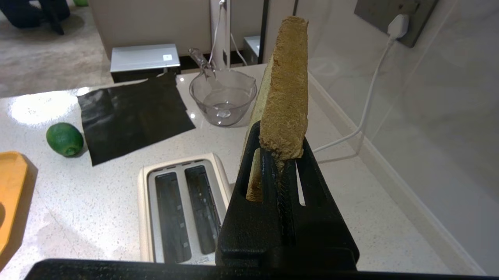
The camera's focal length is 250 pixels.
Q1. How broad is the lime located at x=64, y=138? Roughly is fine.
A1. 8 centimeters

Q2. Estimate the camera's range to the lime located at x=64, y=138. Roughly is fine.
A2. 54 centimeters

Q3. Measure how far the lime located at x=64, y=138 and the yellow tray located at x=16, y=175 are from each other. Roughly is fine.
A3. 11 centimeters

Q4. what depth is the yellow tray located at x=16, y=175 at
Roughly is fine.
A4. 50 centimeters

